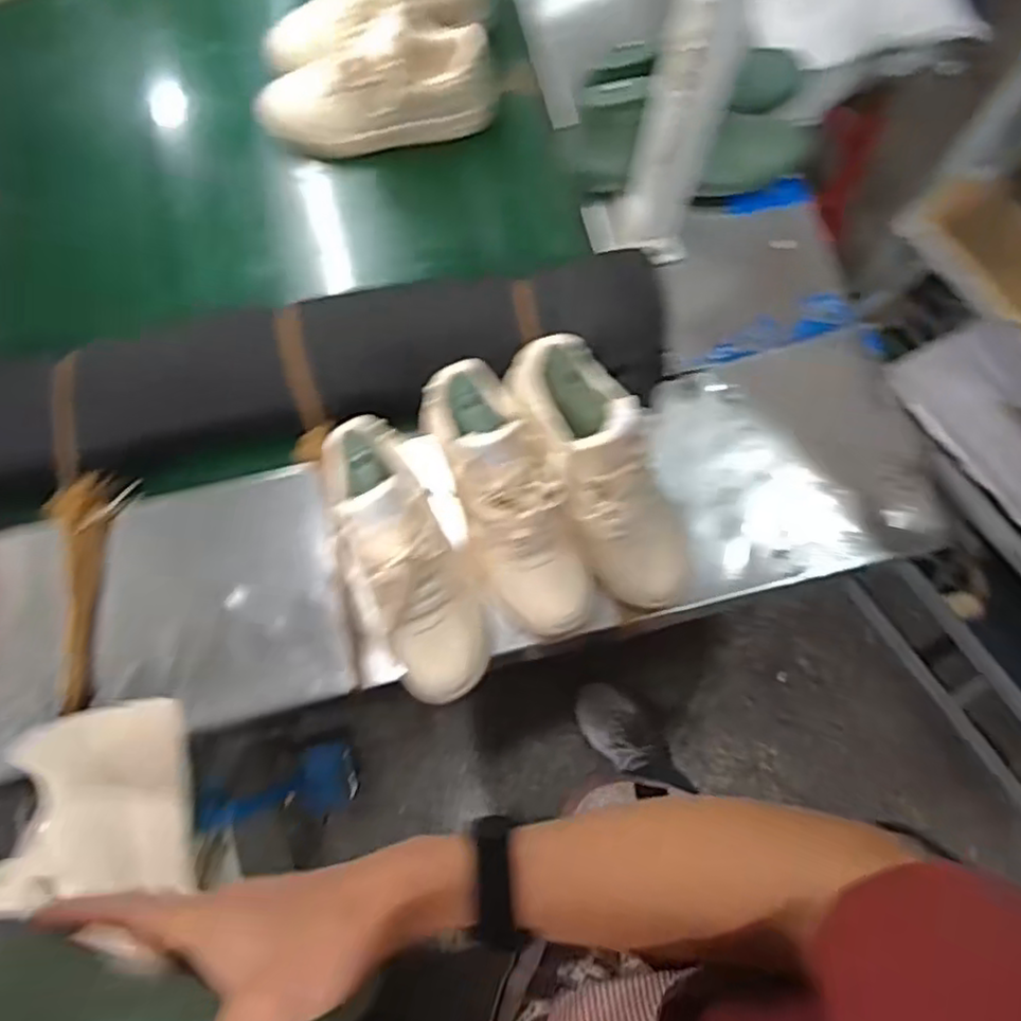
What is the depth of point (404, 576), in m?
0.607
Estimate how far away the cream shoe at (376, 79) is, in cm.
84.4
